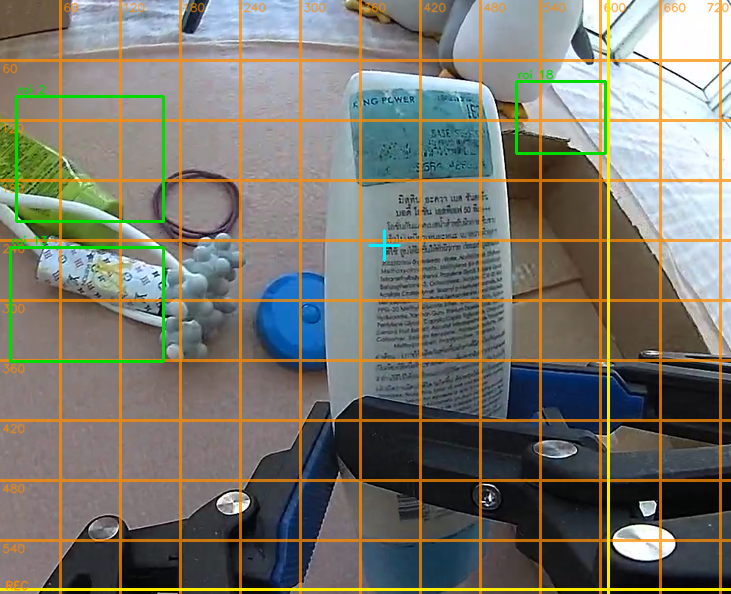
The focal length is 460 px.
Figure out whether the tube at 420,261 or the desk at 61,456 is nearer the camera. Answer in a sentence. The tube is nearer the lens.
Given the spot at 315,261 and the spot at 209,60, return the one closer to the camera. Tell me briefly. the spot at 315,261
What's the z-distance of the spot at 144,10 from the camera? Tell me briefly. Estimated at 320 mm.
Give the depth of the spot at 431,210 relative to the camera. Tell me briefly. Close to 89 mm.
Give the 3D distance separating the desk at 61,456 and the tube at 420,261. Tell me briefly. Around 174 mm, point to point.
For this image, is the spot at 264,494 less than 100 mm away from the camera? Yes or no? yes
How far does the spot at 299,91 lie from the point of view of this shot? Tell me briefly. About 324 mm from the camera.
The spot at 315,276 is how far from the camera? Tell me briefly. 234 mm.
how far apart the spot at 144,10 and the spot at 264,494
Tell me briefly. 419 mm or so.
